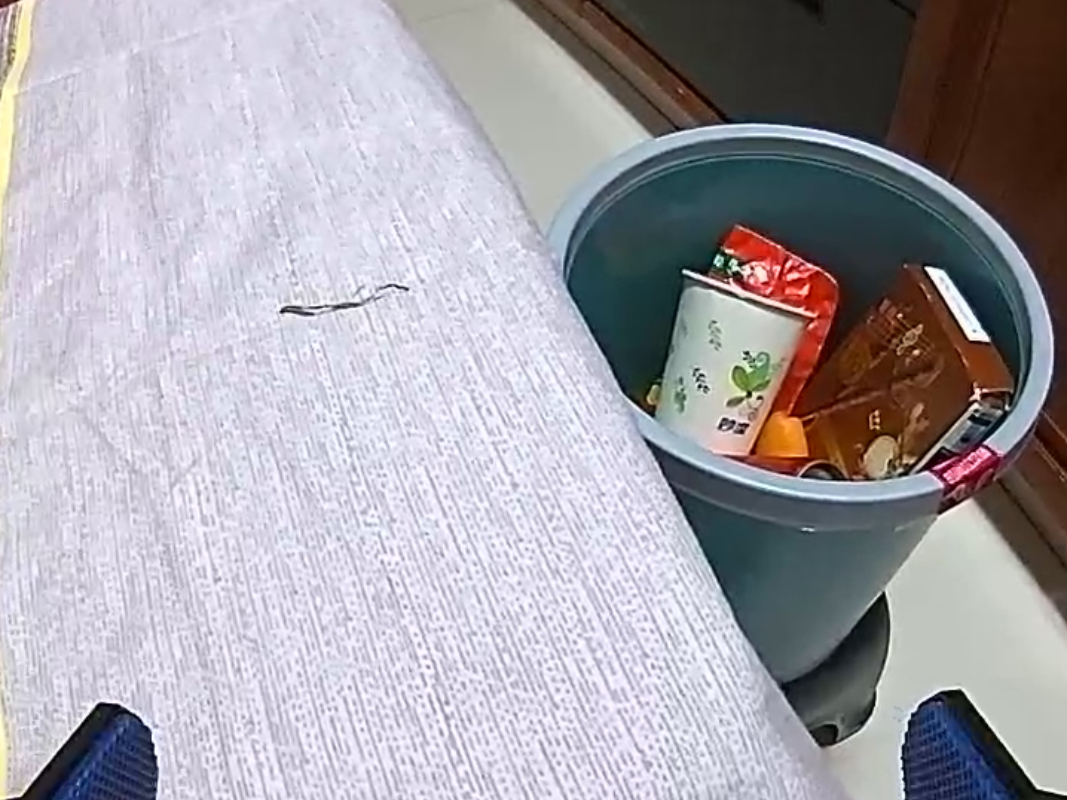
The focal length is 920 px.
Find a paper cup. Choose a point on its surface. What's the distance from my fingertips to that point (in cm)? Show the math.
Where the fingertips would meet: pixel (543, 706), depth ≈ 12.9 cm
Paper cup: pixel (728, 357), depth ≈ 42.3 cm
Forward = object depth - fingertip depth = 42.3 - 12.9 = 29.4 cm
Right of the fingertips ≈ 9.0 cm
Down from the fingertips ≈ -8.2 cm
Total distance = sqrt(forward^2 + right^2 + down^2) = sqrt(29.4^2 + 9.0^2 + (-8.2)^2) = 31.8 cm
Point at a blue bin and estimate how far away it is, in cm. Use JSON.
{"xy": [803, 558], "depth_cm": 37.8}
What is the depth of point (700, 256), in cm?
49.3
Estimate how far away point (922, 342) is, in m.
0.397
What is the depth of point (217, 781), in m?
0.207
